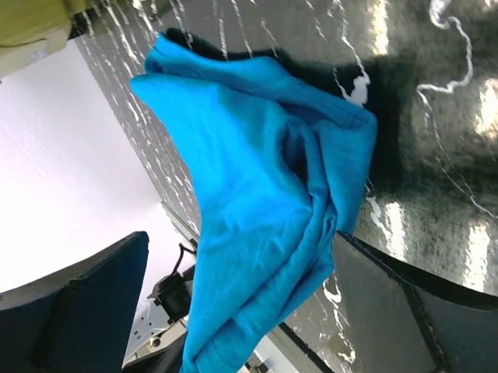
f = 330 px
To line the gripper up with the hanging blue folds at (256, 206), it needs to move 0.9 cm to the right.
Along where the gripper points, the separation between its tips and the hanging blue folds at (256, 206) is 2.7 cm.
